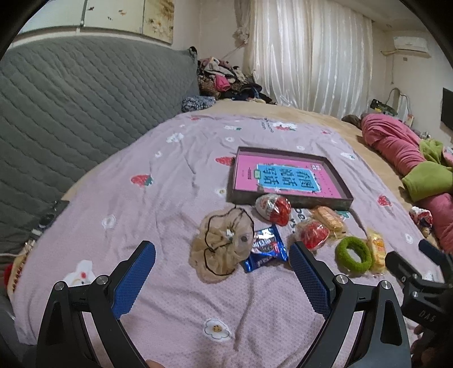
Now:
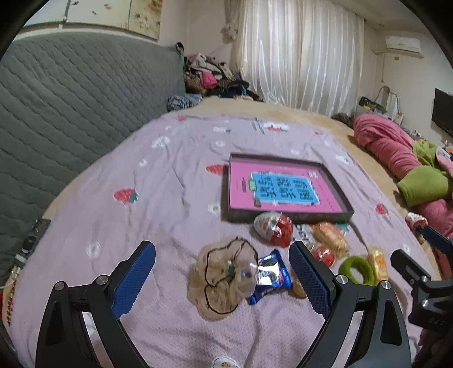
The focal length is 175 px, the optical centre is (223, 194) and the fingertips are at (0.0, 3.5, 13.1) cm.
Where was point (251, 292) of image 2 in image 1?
[247, 256]
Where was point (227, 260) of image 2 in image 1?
[226, 228]
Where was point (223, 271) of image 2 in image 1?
[222, 238]
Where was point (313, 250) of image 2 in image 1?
[307, 225]
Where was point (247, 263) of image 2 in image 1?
[244, 230]
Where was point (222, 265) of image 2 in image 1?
[222, 233]
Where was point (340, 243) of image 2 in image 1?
[337, 223]
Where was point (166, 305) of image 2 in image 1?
[168, 267]
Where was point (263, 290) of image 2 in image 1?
[259, 259]
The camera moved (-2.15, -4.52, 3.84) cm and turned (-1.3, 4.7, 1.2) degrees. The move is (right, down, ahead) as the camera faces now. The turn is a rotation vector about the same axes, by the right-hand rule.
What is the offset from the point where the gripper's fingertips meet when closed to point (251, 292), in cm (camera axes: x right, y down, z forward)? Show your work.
In image 1: (247, 256)
Lens distortion: too large to triangulate
Depth ≈ 19.7 cm
Right of the camera ≈ 3.6 cm
Down from the camera ≈ 12.5 cm
From the fingertips = (right, down, depth) - fingertips = (3.6, 12.5, 19.7) - (0.0, 3.5, 13.1) = (3.6, 9.0, 6.6) cm
If I closed now, would that point be between the fingertips? no
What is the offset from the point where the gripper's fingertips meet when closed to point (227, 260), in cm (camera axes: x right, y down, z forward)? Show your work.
In image 1: (226, 228)
Lens distortion: too large to triangulate
Depth ≈ 22.5 cm
Right of the camera ≈ 0.5 cm
Down from the camera ≈ 9.0 cm
From the fingertips = (right, down, depth) - fingertips = (0.5, 9.0, 22.5) - (0.0, 3.5, 13.1) = (0.5, 5.5, 9.4) cm
If I closed now, would that point be between the fingertips? no
